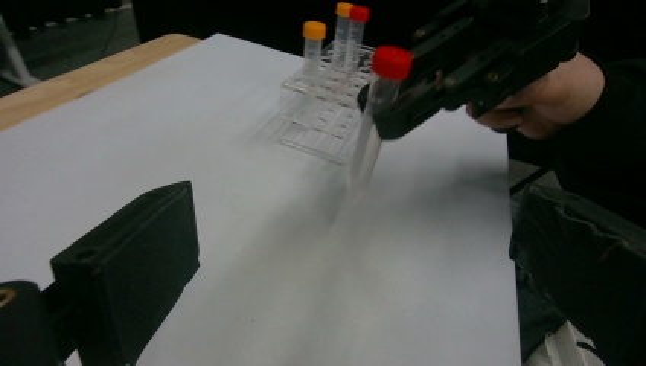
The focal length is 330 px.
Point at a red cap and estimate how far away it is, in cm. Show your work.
Location: (393, 57)
Endpoints: (374, 58), (410, 66)
Size in the image = sqrt((410 - 374)^2 + (66 - 58)^2) = 37 px
Real size ≈ 2.0 cm
Distance from the camera = focal length * real size / size in the image = 330 * 2.0 / 37 = 17.8 cm
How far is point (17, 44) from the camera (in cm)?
168.4
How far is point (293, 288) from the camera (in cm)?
24.4
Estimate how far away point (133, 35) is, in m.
1.942
